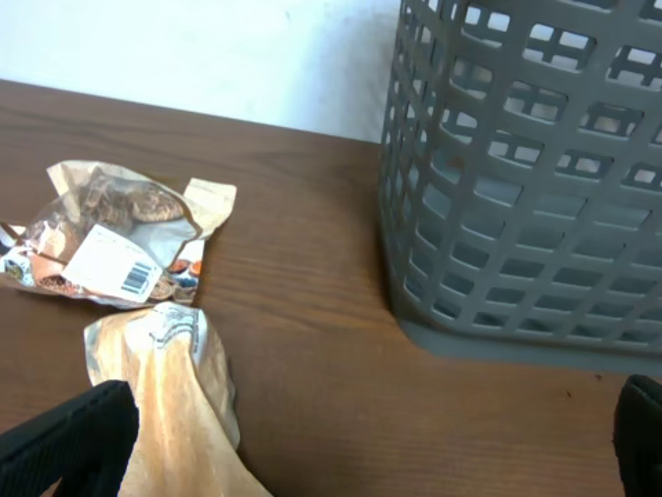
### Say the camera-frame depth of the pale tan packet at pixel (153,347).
21.8 cm

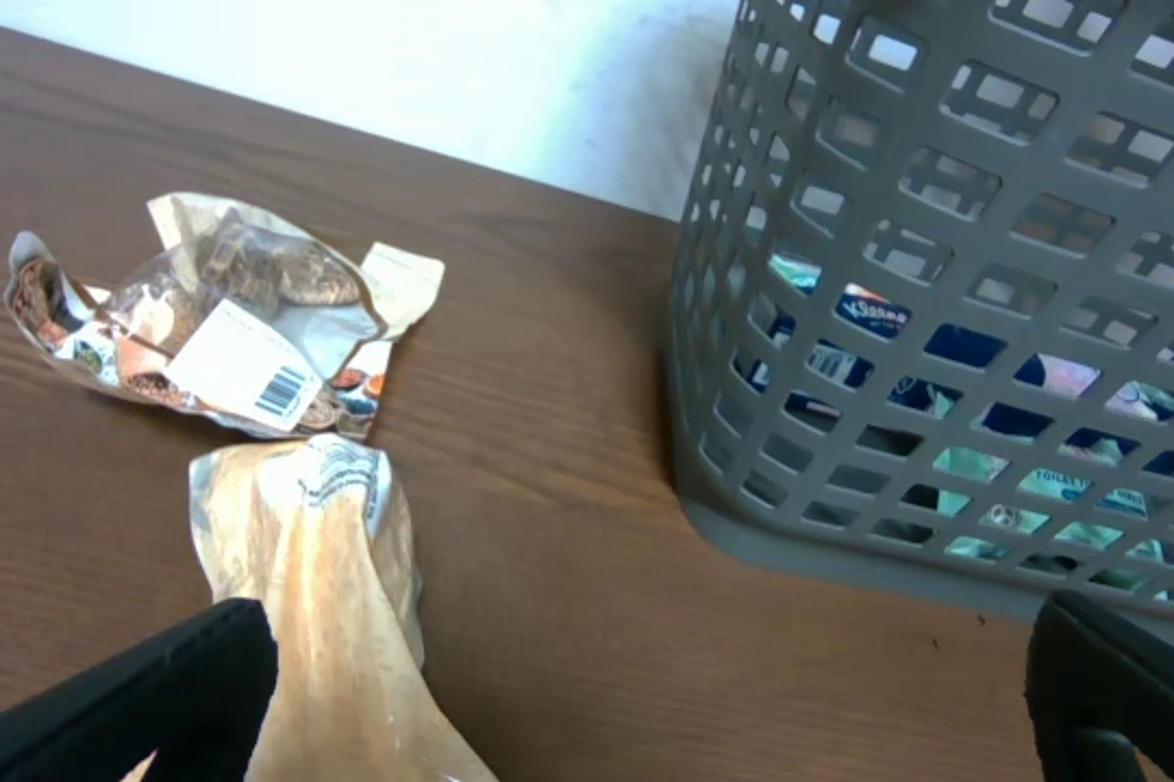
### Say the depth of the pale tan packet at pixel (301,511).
21.5 cm

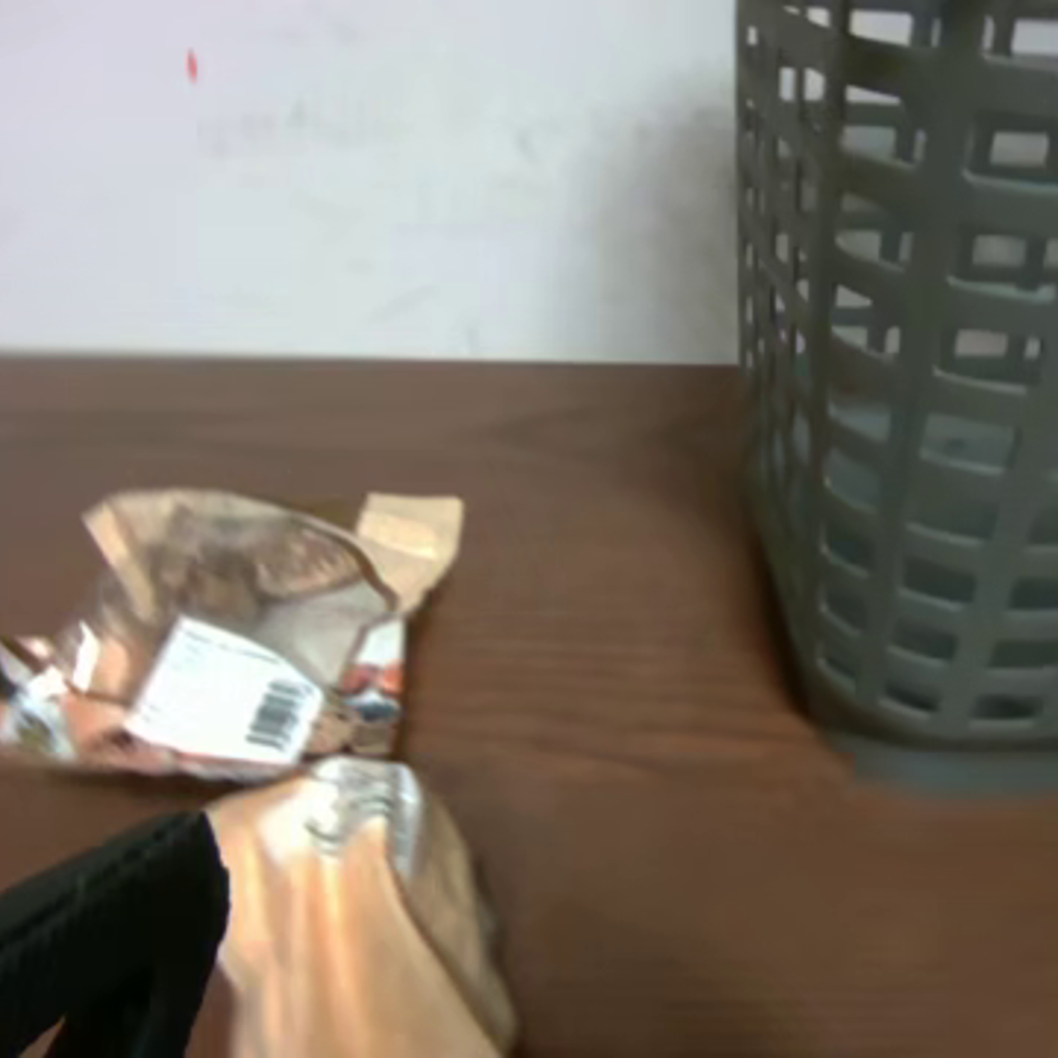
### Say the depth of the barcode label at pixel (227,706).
29.0 cm

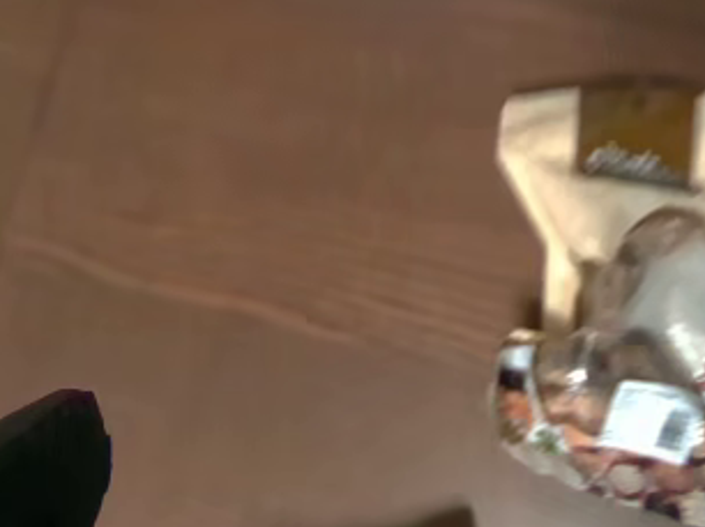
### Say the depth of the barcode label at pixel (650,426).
37.2 cm

